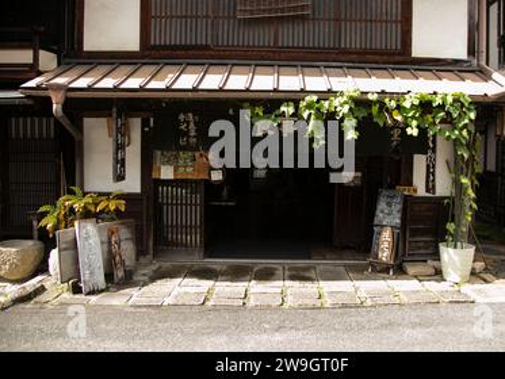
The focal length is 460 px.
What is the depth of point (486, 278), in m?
9.23
